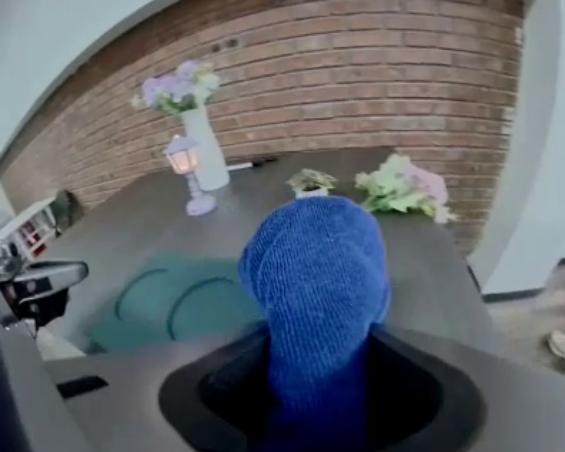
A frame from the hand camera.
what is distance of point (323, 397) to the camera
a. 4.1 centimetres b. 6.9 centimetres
b
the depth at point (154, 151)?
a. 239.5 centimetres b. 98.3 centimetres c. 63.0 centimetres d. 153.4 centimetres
b
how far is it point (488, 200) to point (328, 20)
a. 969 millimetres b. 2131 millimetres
a
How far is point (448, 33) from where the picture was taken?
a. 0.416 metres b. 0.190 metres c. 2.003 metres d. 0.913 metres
a
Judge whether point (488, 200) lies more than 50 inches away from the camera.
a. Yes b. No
b
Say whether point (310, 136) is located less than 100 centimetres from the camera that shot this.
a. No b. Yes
b
